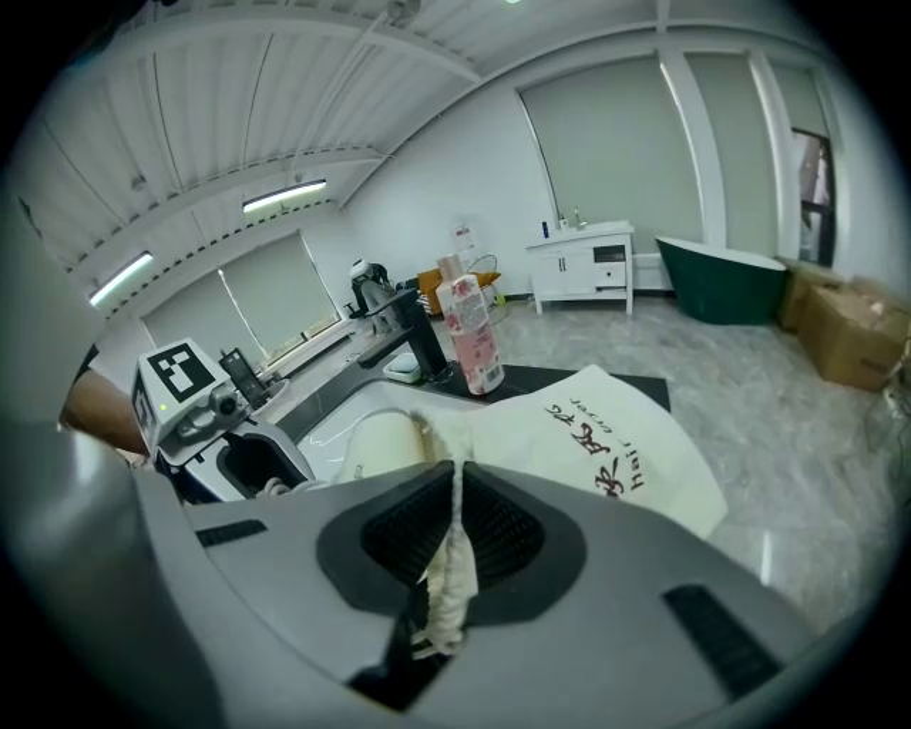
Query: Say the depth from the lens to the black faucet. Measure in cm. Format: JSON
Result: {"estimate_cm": 38.5}
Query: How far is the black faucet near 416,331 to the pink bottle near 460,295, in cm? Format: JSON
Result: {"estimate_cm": 14.2}
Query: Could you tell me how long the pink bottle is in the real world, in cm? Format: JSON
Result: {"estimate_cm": 20.9}
